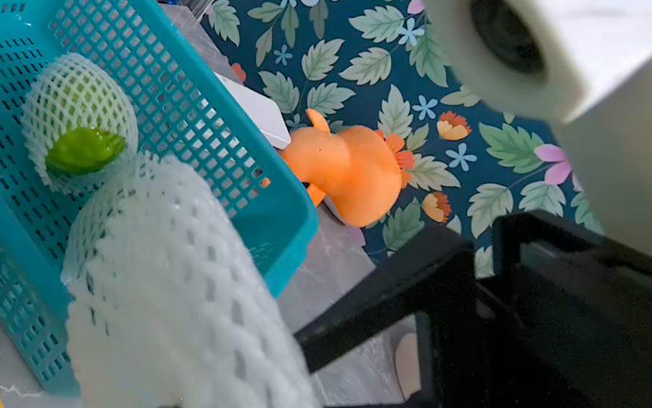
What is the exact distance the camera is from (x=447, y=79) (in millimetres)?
696

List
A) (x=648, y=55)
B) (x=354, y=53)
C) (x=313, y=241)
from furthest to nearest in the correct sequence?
(x=354, y=53) → (x=313, y=241) → (x=648, y=55)

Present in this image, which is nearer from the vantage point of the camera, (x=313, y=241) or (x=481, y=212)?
(x=313, y=241)

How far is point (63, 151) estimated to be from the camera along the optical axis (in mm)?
304

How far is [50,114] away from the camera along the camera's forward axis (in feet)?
0.99

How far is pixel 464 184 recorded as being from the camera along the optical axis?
72.6cm

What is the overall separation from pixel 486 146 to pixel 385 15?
0.20m

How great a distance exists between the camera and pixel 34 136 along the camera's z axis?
0.31 meters

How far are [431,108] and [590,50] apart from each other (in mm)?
645

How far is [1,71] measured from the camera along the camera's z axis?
36.8 cm

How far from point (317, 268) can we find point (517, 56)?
1.720ft

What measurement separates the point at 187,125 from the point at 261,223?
0.346 ft

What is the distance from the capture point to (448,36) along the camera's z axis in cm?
10.3

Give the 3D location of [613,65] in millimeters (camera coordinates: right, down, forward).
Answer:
(39, -19, 82)

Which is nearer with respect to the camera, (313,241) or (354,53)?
(313,241)

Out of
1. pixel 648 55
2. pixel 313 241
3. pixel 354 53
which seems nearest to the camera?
pixel 648 55

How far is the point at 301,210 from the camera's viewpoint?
16.76 inches

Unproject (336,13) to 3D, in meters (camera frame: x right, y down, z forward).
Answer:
(0.010, -0.254, 0.713)

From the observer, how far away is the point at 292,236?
1.278ft

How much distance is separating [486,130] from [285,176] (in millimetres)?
365

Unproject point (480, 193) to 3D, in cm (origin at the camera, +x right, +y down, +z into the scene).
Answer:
(18.8, -1.7, 72.4)

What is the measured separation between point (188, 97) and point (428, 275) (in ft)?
1.09
